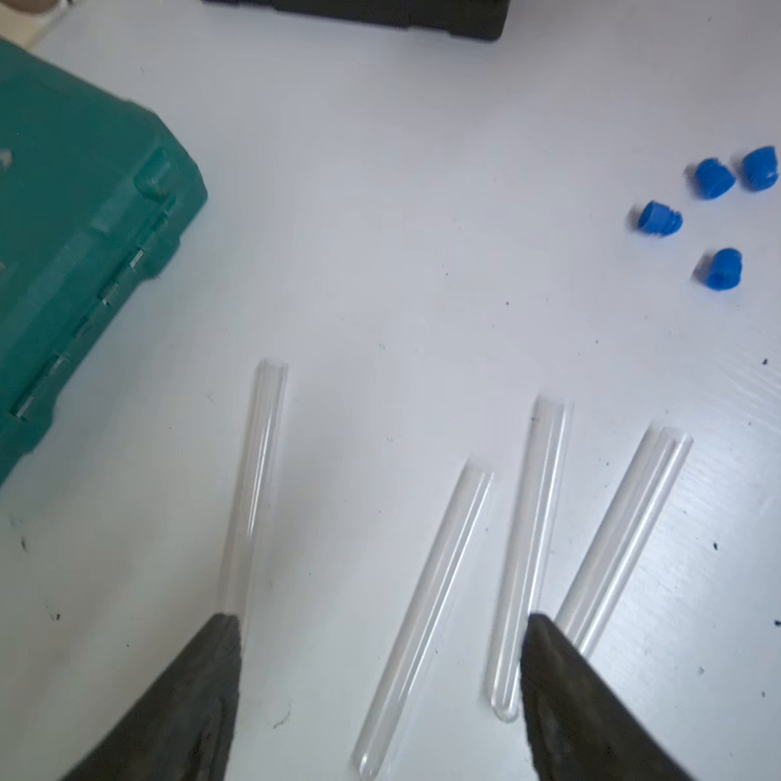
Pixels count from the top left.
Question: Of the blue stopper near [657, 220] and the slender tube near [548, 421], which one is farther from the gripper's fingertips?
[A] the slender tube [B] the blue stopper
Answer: [B] the blue stopper

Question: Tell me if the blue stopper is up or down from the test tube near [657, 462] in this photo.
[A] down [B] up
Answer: [B] up

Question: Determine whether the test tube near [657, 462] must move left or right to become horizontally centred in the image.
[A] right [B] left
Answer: [B] left

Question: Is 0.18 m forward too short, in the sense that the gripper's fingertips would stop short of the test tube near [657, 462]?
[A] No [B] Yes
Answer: [A] No

